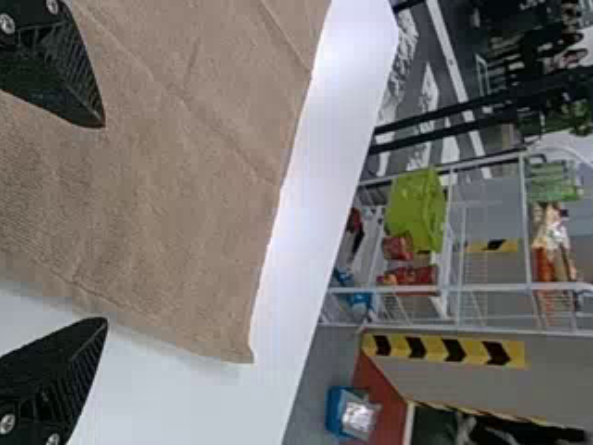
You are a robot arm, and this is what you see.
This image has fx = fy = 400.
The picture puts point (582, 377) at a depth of one hundred eighty-six centimetres.
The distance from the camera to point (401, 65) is three hundred sixty-eight centimetres.
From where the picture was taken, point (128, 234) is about twenty-nine centimetres away.
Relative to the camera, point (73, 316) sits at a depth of twenty-five centimetres.
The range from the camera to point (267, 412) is thirty-nine centimetres.
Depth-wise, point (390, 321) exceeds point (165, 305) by one hundred forty-six centimetres.
